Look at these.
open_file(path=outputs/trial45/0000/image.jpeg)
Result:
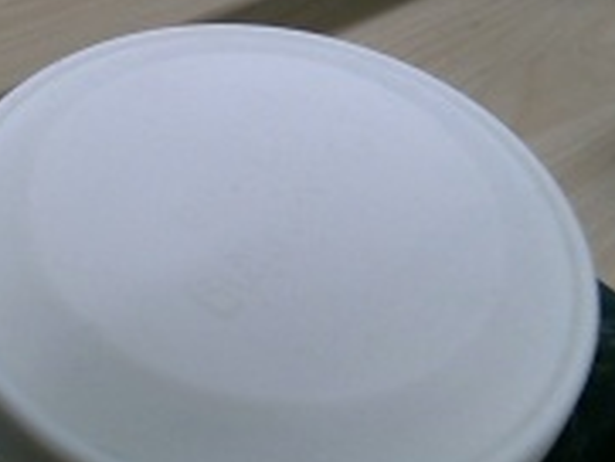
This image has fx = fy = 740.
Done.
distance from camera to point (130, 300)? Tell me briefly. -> The picture puts point (130, 300) at a depth of 65 mm.
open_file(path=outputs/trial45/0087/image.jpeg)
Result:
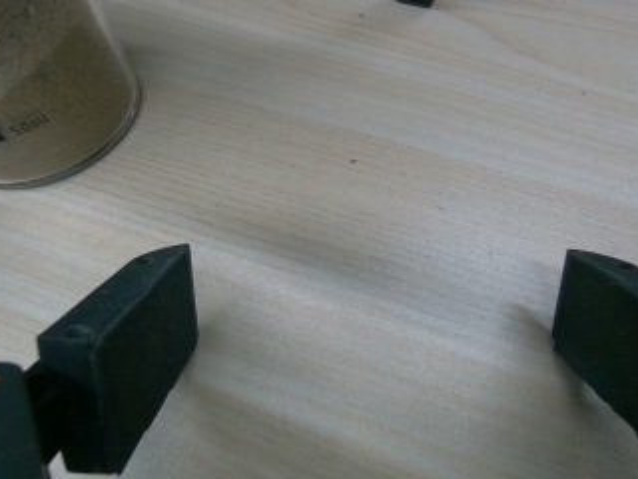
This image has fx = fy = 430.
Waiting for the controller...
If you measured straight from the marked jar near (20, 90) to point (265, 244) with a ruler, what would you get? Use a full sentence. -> Measured point to point, the marked jar near (20, 90) and point (265, 244) are 66 mm apart.
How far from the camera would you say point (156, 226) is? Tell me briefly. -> The depth of point (156, 226) is 117 mm.
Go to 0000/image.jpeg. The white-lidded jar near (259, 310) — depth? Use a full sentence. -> The distance from the camera to the white-lidded jar near (259, 310) is 67 mm.
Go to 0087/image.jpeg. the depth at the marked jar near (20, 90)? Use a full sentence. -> Measured from the camera, the marked jar near (20, 90) is 101 mm away.
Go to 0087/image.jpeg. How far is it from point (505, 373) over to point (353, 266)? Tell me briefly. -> As the crow flies, point (505, 373) to point (353, 266) is 43 mm.
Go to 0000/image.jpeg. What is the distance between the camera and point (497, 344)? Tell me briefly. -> The range from the camera to point (497, 344) is 70 mm.
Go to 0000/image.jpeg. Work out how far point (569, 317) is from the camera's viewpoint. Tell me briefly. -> The z-distance from the camera to point (569, 317) is 74 mm.
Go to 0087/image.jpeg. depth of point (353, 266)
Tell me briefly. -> The distance between the lens and point (353, 266) is 109 mm.
